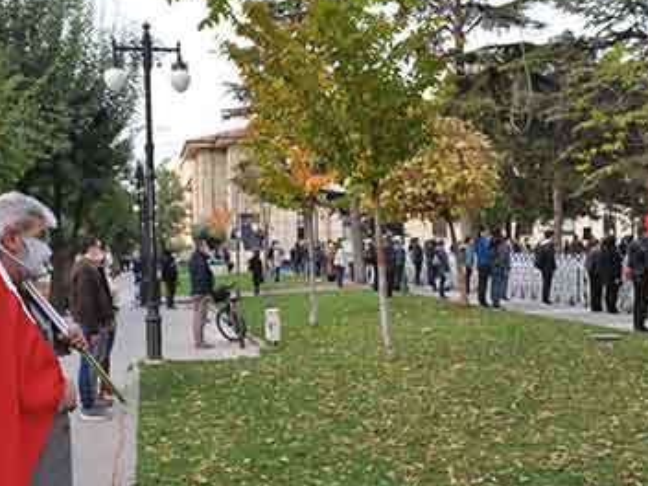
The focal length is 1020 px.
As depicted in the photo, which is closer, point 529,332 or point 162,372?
point 162,372

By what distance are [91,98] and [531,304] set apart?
14021mm

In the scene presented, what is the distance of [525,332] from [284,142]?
6.36m

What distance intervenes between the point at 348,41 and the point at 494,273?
44.7ft

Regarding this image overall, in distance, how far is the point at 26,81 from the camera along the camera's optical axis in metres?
27.1

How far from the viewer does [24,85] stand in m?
27.2

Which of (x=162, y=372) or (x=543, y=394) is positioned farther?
(x=162, y=372)

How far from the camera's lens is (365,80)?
14596 millimetres

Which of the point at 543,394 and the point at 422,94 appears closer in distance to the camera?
the point at 543,394

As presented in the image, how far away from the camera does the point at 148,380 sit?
13.8m

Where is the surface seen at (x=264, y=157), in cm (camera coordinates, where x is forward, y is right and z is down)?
(2258, -133, -189)

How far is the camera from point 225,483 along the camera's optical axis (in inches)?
297

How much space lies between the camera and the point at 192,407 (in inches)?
445

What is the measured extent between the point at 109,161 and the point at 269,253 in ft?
88.0

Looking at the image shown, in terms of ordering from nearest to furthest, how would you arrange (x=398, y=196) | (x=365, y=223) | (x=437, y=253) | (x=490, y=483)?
(x=490, y=483) → (x=398, y=196) → (x=437, y=253) → (x=365, y=223)

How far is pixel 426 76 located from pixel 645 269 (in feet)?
21.5

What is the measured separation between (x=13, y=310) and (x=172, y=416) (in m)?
7.76

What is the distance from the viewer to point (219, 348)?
18505 millimetres

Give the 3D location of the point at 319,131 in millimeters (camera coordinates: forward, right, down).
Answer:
(15099, -73, -1635)

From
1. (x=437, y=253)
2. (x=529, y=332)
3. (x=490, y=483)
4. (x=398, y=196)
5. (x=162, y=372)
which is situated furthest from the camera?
(x=437, y=253)

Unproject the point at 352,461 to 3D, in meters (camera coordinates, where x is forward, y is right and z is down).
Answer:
(8.07, 0.23, 1.73)

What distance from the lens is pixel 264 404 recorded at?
11327mm

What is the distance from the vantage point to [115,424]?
10.7 metres
